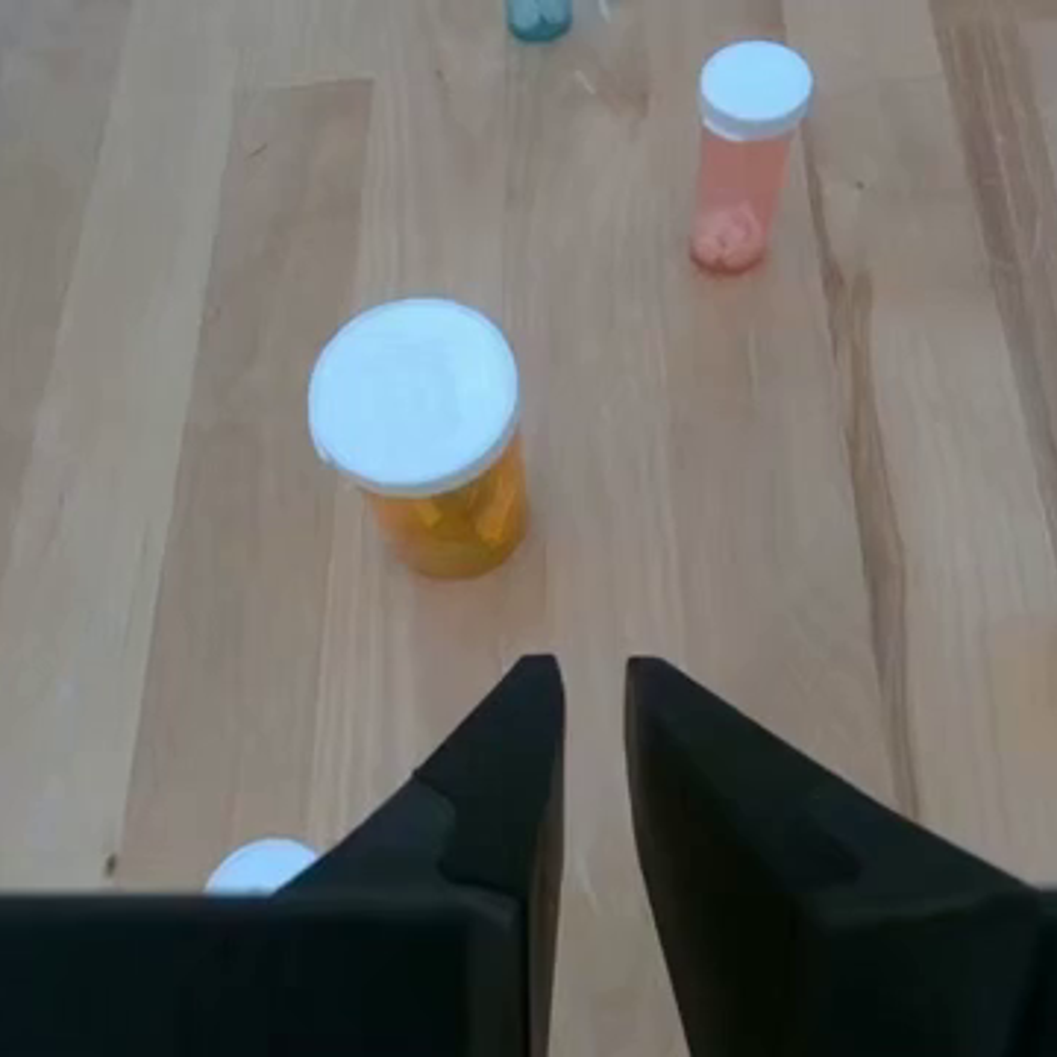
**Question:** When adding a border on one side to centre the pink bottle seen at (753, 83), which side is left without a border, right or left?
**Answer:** Left

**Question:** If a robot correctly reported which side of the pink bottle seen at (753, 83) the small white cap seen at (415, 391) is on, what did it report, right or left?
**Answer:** Left

